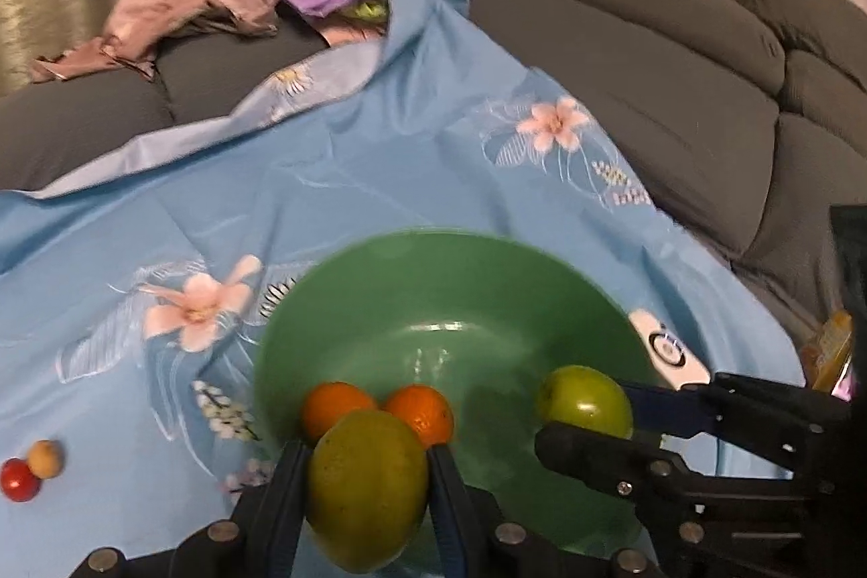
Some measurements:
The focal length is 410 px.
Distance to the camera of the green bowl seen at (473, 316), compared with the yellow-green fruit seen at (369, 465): farther.
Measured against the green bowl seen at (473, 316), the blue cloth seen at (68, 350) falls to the left in the image.
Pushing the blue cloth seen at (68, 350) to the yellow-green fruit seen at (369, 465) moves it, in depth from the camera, closer
